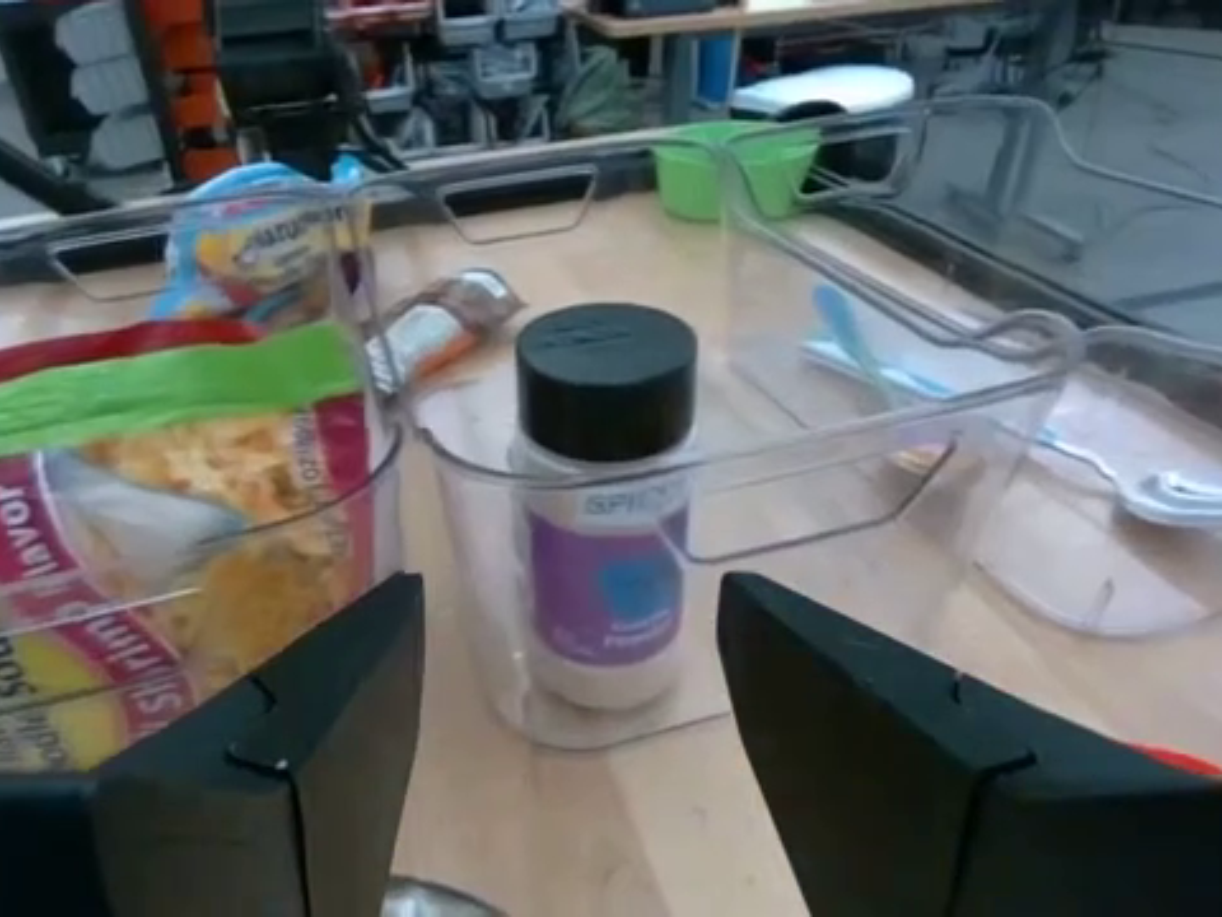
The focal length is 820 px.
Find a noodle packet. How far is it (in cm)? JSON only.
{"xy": [8, 518], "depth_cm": 15.0}
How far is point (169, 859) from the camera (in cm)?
4.0
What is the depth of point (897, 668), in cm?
7.5
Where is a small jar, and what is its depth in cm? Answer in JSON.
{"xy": [607, 352], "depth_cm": 19.6}
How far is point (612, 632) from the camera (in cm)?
22.3
